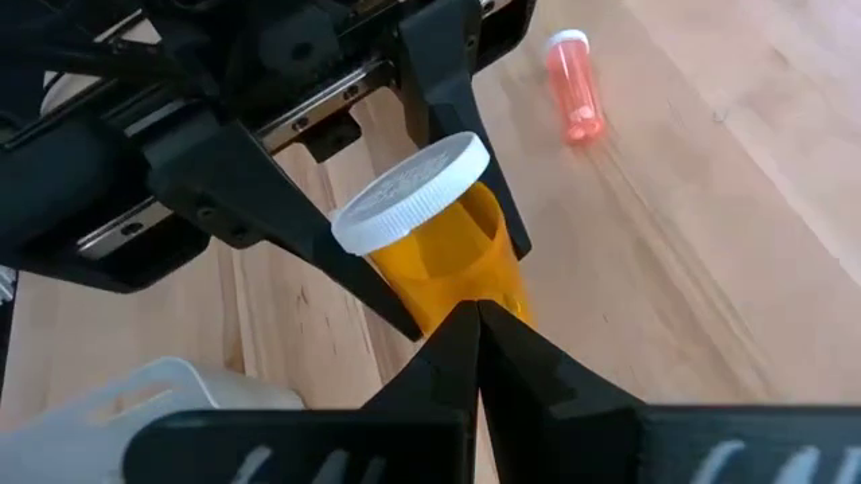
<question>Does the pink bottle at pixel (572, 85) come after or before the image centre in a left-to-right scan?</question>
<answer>after</answer>
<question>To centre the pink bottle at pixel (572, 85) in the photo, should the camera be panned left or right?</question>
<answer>right</answer>
